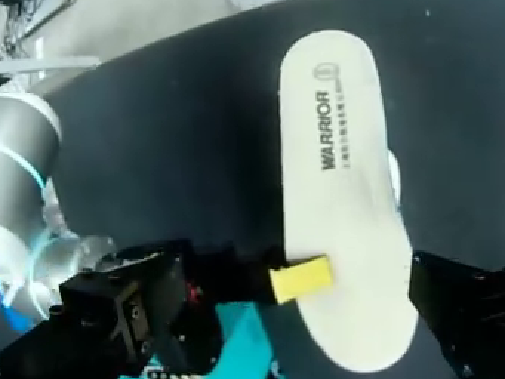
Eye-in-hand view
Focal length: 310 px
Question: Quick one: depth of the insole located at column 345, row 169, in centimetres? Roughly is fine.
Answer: 19 centimetres

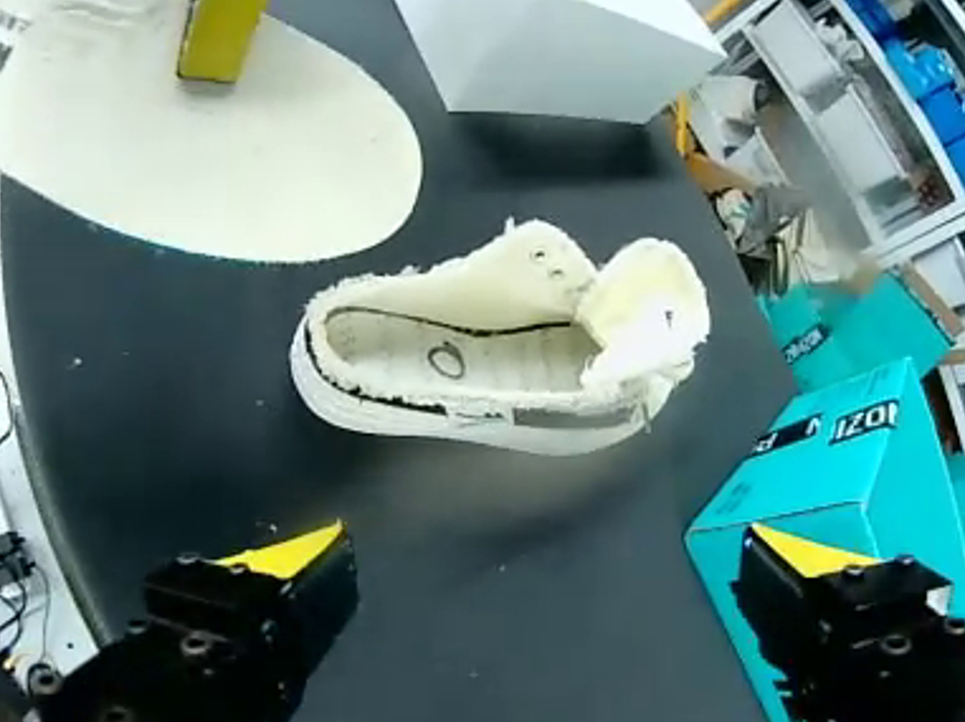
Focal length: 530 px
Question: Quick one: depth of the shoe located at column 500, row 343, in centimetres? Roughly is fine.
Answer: 35 centimetres

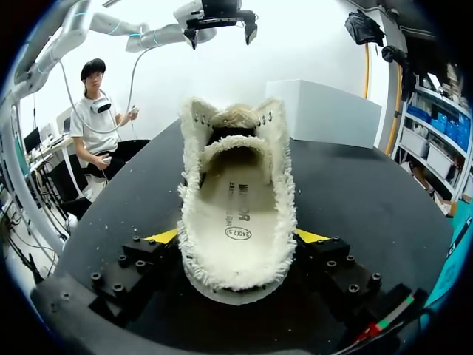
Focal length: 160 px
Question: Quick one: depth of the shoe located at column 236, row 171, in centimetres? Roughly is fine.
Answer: 17 centimetres

